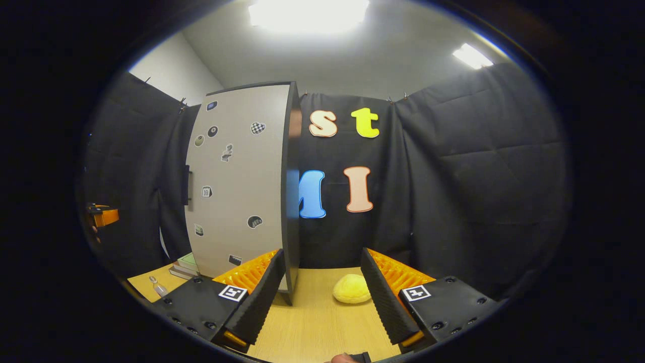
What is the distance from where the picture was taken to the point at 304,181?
978 mm

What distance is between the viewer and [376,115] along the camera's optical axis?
1.122 m

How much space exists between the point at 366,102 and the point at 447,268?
1449 millimetres

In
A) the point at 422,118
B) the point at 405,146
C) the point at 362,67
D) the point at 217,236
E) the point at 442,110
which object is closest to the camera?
the point at 217,236

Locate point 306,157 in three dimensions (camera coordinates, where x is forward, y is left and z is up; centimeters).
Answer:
(100.9, 10.6, 20.5)

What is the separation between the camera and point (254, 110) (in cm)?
48.4

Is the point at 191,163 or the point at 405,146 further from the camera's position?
the point at 405,146

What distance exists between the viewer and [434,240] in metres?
0.689

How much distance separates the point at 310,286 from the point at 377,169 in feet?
2.879

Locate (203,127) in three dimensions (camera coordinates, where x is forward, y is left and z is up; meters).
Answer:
(0.460, 0.461, 0.254)

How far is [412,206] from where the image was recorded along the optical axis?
0.882 m

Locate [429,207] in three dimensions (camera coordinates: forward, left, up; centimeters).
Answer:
(76.7, -60.2, -14.1)

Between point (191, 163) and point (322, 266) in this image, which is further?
point (322, 266)

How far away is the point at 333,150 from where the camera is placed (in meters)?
1.045

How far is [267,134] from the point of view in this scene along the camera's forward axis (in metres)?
0.479

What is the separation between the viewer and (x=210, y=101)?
46.2 cm

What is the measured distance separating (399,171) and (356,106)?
0.682 metres

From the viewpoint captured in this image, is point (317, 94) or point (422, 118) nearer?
point (422, 118)

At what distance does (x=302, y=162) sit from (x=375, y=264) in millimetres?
932

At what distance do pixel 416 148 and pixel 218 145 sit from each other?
107.3 centimetres

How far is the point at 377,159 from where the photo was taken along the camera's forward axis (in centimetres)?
105.4

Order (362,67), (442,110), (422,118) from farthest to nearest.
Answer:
(362,67) → (422,118) → (442,110)

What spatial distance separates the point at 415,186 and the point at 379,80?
144.7 centimetres
